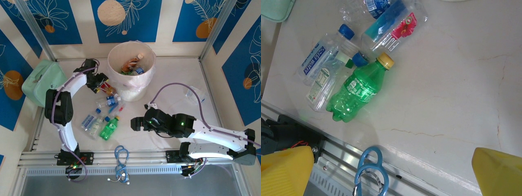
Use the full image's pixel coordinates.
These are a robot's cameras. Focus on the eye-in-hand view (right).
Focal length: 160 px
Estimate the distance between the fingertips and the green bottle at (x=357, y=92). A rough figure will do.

20 cm

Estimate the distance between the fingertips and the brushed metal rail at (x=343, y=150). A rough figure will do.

30 cm

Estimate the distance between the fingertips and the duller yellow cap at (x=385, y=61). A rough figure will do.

21 cm

